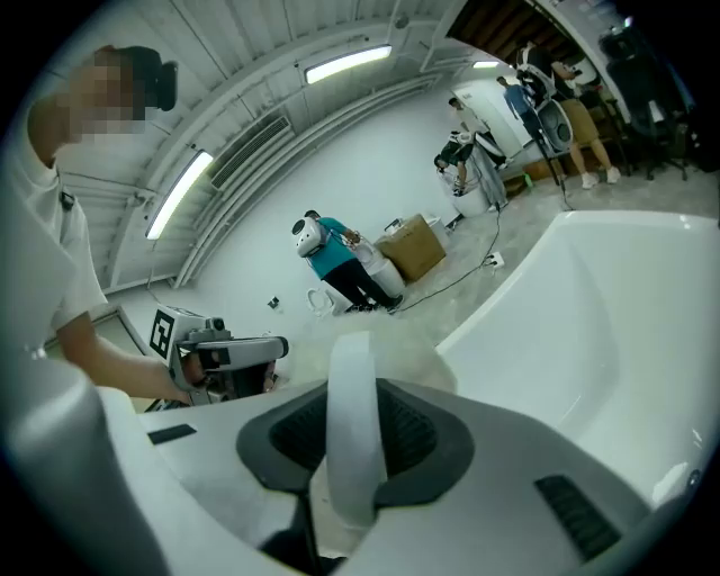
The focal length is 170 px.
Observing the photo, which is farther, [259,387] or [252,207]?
[252,207]

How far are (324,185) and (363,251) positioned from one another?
1249 mm

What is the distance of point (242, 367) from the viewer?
0.159 metres

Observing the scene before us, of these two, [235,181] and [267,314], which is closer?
[235,181]

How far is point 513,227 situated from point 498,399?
6.191 feet

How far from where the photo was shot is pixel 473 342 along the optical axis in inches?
12.37

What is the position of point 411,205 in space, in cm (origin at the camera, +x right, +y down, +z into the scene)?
(83.3, -144.6, 252.5)

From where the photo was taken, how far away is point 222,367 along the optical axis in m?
0.152

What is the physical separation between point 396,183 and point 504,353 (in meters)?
2.864

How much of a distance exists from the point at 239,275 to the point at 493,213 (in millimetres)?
4012

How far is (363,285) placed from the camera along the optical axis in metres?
1.821

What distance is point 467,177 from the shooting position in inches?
78.90

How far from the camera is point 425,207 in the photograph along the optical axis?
255.8 centimetres

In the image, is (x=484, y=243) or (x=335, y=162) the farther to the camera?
(x=335, y=162)

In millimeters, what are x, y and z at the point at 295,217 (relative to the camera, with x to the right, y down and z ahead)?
(-992, -1170, 2386)

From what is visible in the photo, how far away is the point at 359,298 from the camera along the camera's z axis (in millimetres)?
1971

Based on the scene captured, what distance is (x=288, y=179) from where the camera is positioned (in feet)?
7.367

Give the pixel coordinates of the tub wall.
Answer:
[596,327]
